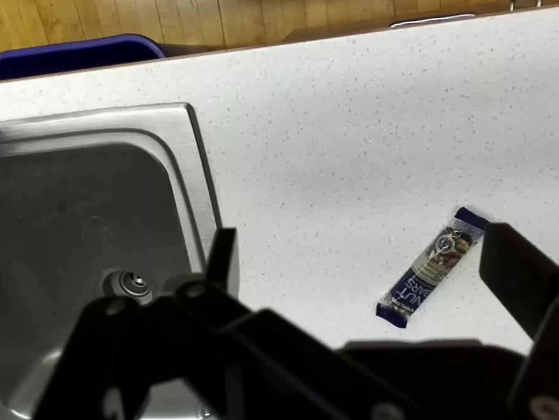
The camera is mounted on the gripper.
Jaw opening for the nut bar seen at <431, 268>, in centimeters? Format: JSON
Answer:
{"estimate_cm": 3.6}
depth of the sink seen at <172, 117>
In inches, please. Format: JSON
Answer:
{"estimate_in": 18.5}
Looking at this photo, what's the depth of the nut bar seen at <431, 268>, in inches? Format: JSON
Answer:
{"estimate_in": 19.3}
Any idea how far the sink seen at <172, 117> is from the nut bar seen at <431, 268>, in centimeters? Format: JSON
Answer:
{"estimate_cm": 32.0}
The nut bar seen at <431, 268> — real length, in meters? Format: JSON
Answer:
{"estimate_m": 0.158}
